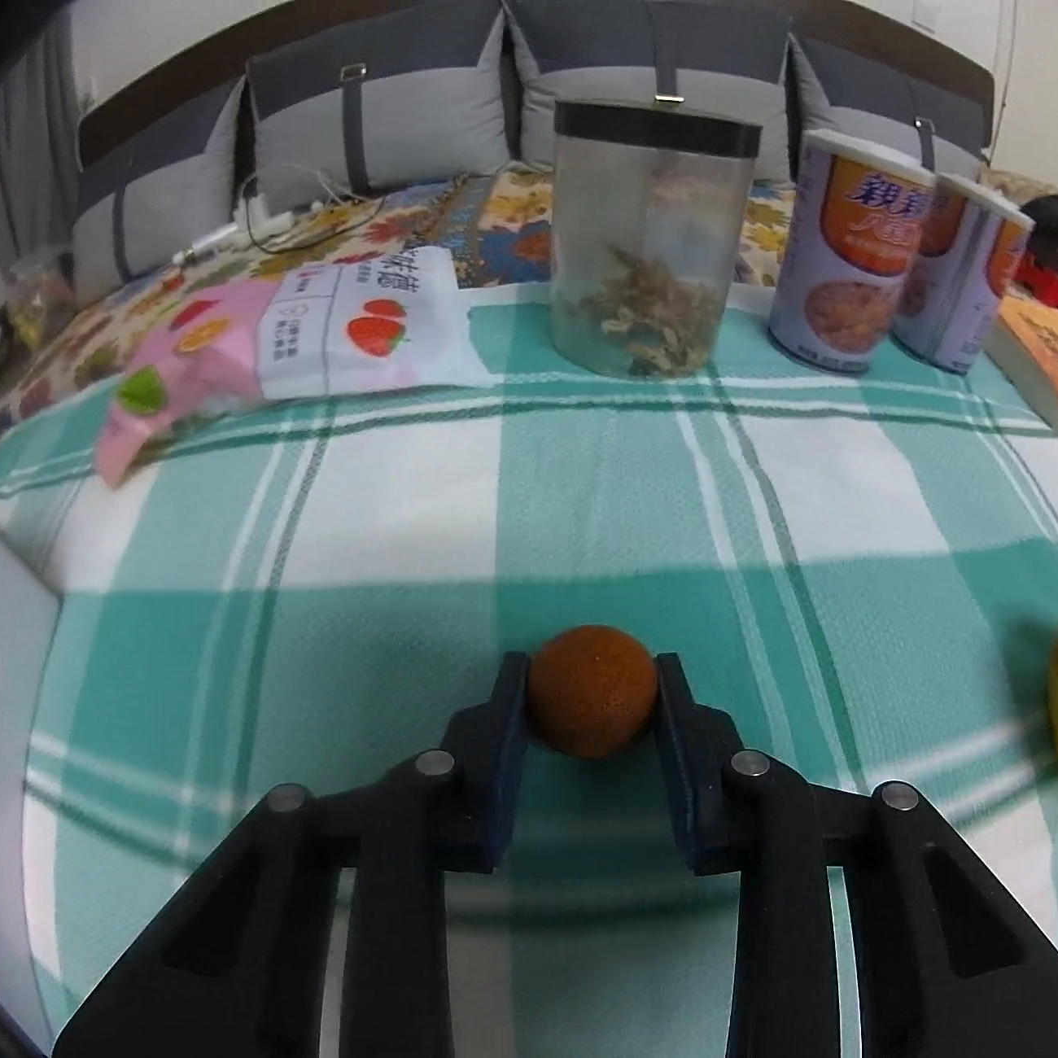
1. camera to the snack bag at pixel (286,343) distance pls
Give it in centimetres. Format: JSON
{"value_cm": 17.9}
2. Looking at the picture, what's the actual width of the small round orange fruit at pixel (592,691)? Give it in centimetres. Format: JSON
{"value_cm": 2.8}
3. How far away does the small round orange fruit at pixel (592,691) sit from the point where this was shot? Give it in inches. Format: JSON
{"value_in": 3.9}
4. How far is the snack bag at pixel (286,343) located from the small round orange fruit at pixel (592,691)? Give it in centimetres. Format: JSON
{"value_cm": 19.3}
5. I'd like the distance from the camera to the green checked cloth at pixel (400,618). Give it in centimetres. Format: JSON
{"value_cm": 14.2}
